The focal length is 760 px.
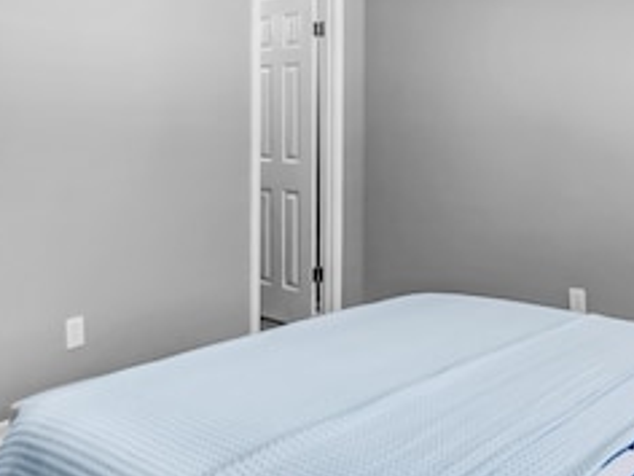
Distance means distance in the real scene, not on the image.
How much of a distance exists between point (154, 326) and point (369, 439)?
2350mm

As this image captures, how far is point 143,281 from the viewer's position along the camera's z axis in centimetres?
346

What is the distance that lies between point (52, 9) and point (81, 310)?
1.25 m

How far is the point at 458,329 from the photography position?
2.02 m

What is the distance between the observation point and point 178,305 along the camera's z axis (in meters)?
3.62

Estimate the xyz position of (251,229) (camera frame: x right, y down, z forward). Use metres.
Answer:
(-0.34, -0.06, 3.90)

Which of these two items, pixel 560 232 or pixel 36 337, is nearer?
pixel 36 337

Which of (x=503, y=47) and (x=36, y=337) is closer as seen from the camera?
(x=36, y=337)

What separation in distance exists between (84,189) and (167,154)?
17.9 inches

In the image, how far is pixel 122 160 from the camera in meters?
3.32

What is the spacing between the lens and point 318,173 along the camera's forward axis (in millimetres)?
4356

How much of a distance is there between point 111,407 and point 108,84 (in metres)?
2.08

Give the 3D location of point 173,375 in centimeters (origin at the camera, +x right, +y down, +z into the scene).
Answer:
(-30, 28, 165)

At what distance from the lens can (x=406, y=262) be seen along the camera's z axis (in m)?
4.34

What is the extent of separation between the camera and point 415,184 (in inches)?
167

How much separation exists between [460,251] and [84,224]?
1969mm

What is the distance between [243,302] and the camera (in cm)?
392

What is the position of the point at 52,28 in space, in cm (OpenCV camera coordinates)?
(-107, -86, 300)

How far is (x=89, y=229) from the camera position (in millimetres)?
3226

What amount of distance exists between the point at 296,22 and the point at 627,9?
1.84 metres
